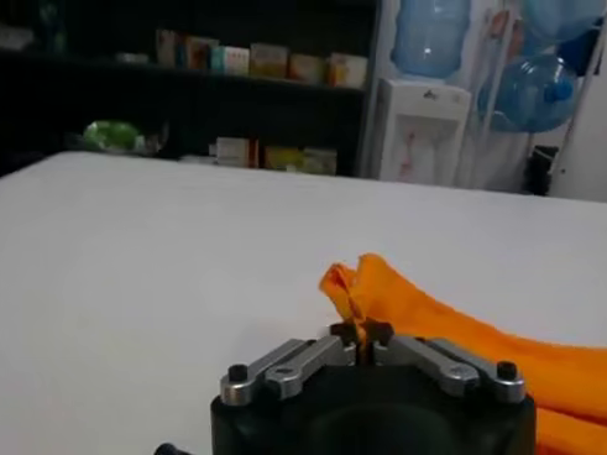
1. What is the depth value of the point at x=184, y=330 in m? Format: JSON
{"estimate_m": 0.309}
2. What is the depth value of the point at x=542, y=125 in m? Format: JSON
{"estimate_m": 1.410}
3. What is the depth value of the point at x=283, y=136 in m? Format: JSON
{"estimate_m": 1.840}
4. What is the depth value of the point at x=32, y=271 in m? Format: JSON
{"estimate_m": 0.368}
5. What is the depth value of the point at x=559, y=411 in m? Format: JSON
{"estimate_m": 0.253}
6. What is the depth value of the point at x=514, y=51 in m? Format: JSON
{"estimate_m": 1.440}
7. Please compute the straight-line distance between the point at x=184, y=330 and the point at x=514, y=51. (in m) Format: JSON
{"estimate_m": 1.596}
